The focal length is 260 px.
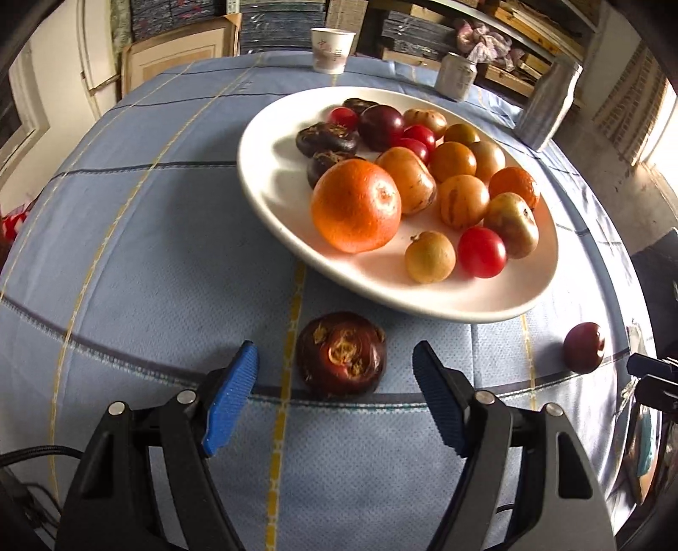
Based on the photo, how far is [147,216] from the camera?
15.4 centimetres

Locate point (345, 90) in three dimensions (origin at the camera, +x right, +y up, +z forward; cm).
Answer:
(1.0, 19.1, 21.4)

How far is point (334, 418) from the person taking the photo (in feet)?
0.364

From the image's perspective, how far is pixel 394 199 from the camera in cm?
11.8

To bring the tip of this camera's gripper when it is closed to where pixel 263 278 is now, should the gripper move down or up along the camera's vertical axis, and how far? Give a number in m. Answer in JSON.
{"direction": "up", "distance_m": 0.035}

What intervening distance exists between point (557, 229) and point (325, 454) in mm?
228

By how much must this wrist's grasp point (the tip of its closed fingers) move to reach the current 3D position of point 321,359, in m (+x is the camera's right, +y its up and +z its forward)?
(-0.006, 0.001, -0.023)

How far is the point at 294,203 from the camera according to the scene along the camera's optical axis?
154 millimetres

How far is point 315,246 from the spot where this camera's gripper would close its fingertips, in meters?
0.053

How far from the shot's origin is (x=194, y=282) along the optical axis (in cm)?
13.5

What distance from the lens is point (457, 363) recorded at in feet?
0.429

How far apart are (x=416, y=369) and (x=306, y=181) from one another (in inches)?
5.27

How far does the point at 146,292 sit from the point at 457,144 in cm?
24.0

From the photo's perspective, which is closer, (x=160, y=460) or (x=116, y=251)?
(x=160, y=460)

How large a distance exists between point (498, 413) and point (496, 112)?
0.594 m

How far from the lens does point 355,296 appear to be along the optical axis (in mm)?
143

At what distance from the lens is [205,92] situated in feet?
0.889

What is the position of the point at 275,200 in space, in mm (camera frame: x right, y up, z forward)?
(-35, 46, 146)

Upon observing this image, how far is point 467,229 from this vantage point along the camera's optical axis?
0.140m

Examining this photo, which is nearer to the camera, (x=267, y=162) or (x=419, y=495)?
(x=419, y=495)

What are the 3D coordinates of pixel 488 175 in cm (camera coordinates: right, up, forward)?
(12.9, 8.7, 17.9)

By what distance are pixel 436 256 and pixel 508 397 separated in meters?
0.101

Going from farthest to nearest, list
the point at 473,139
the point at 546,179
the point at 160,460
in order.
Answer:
the point at 546,179
the point at 473,139
the point at 160,460

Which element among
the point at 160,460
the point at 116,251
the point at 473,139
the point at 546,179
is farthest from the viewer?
the point at 546,179

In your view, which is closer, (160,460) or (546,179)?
(160,460)

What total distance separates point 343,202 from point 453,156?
116mm

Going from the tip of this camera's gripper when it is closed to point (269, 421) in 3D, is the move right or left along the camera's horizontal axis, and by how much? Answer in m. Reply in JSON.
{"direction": "left", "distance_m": 0.030}
